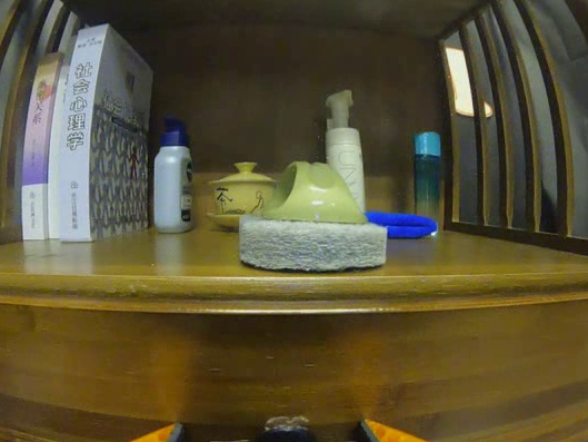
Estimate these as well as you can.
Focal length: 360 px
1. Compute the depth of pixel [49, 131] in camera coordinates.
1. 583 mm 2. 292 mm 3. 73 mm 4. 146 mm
2
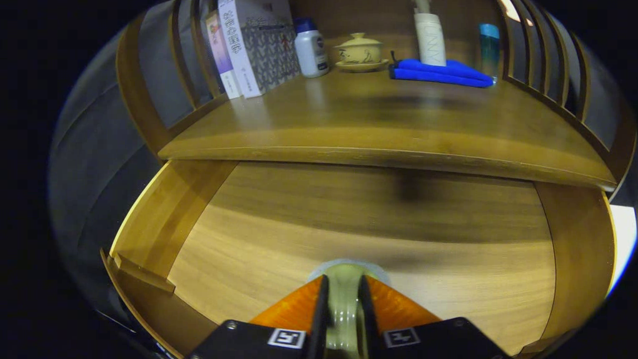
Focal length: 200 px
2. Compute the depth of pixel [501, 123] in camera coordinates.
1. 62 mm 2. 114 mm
2
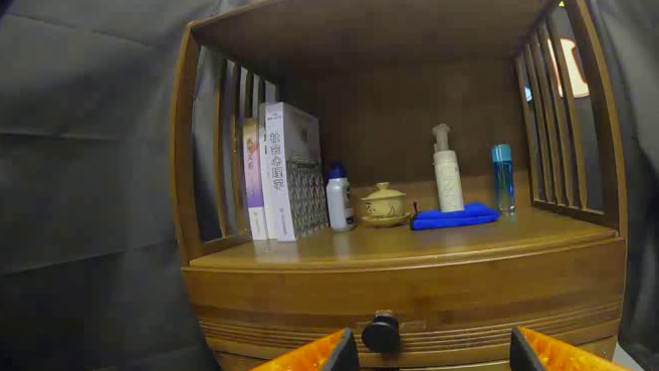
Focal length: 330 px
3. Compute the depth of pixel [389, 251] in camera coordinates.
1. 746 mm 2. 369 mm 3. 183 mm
2
